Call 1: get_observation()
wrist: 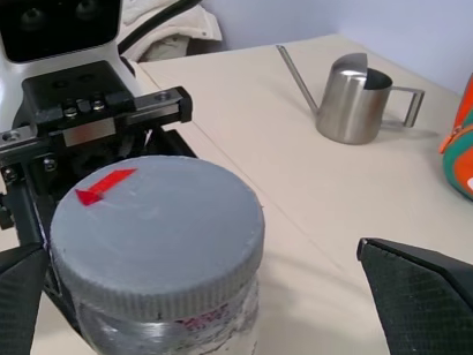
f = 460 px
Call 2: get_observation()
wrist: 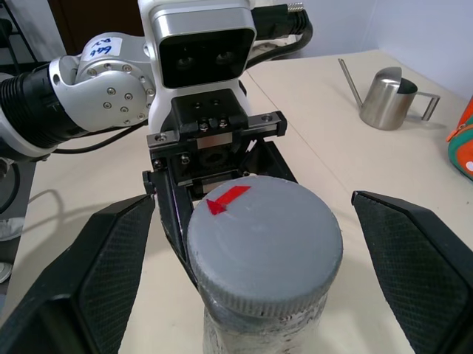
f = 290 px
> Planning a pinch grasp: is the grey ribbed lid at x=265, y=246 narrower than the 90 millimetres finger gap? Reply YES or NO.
YES
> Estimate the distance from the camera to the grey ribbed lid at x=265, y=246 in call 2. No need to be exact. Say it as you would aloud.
eighty-four millimetres
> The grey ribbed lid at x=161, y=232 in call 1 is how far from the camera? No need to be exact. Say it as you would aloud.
ninety-seven millimetres
